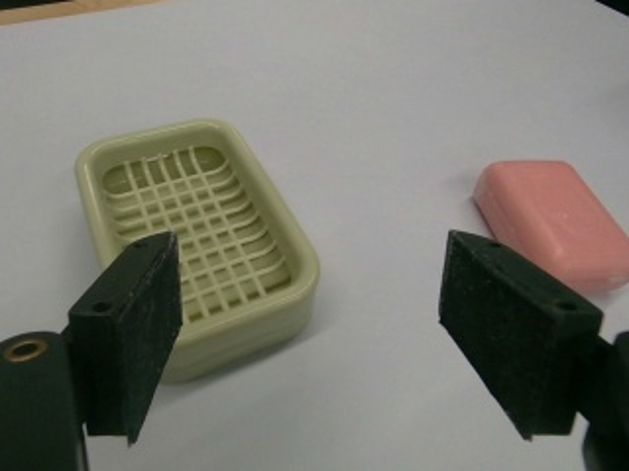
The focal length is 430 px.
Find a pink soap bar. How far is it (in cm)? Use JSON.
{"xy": [543, 210], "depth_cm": 21.2}
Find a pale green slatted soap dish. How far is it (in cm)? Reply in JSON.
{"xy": [175, 179], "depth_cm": 22.2}
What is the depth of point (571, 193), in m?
0.222
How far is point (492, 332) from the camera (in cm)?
8.1
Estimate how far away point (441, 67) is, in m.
0.347
